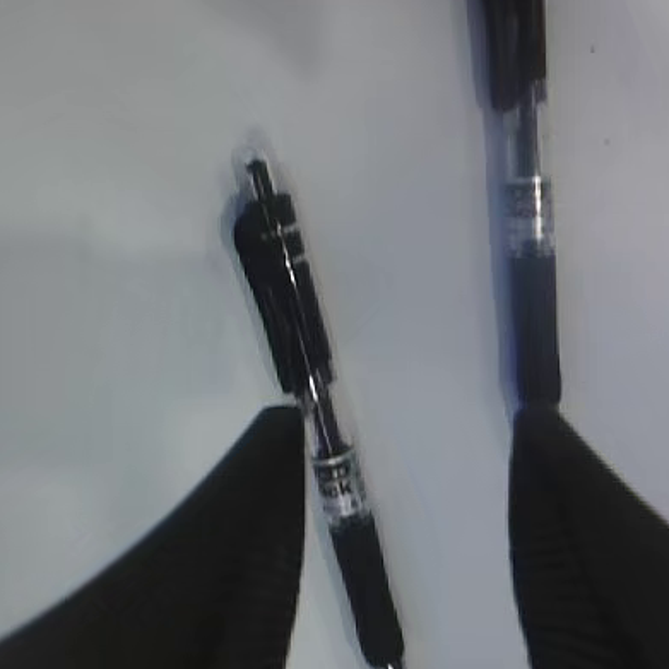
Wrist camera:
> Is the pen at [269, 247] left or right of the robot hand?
left
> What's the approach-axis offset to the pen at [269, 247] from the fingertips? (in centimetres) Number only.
8.6
